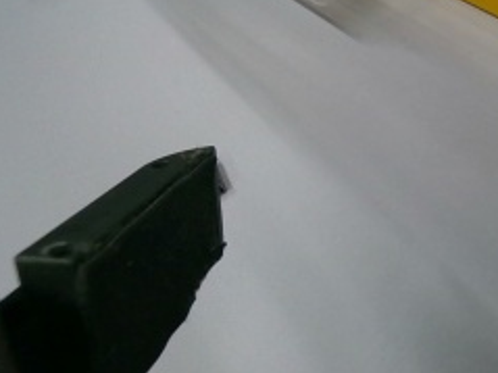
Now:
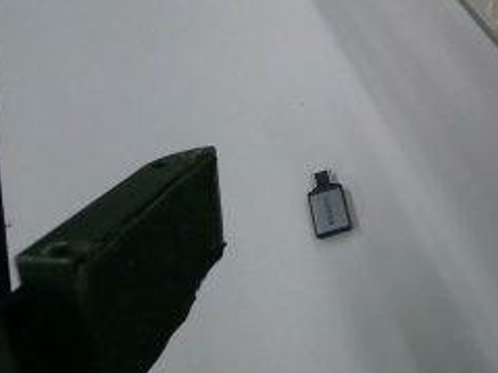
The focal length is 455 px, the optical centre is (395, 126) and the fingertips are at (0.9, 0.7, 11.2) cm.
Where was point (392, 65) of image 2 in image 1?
[251, 63]
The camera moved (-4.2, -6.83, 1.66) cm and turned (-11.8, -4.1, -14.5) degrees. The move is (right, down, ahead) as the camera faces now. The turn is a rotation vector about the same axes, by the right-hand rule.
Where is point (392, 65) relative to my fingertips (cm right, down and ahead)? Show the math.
Match in image 1: (251, 63)
Lens distortion: small
With the camera's turn undone = (251, 63) rotated by (11.8, 4.1, 14.5) degrees = (312, -66)
Parallax in y = -66 - 65 = -131 px
Pixels from centre = -66 - 126 = -192 px
Depth = (focal length * move down - pixels from centre * move ahead) / parallax = (455 * (-6.83) - (-192) * 1.66) / (-131) = (-3107.65 - (-318.72)) / (-131) = -2788.93 / (-131) = 21.3 cm
Right of the camera = (x - centre x) * depth / focal length = (392 - 395) * 21.3 / 455 = -0.1 cm
Down from the camera = (y - centre y) * depth / focal length = (65 - 126) * 21.3 / 455 = -2.9 cm
Offset = (right, down, depth) - fingertips = (-0.1, -2.9, 21.3) - (0.9, 0.7, 11.2) = (-1.0, -3.6, 10.1) cm
Between the fingers? no
